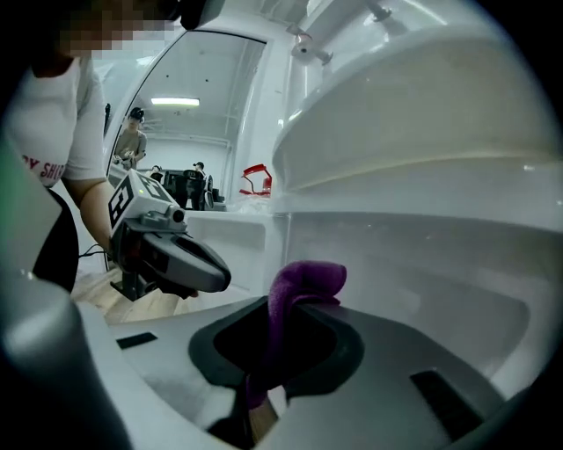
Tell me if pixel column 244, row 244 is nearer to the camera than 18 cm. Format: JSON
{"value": false}
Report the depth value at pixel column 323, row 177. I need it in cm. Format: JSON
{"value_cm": 9.3}
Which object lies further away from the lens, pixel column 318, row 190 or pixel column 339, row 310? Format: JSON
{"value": "pixel column 318, row 190"}
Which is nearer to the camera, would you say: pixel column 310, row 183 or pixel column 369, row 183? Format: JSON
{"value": "pixel column 369, row 183"}
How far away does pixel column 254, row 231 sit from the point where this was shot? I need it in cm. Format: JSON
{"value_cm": 26.4}
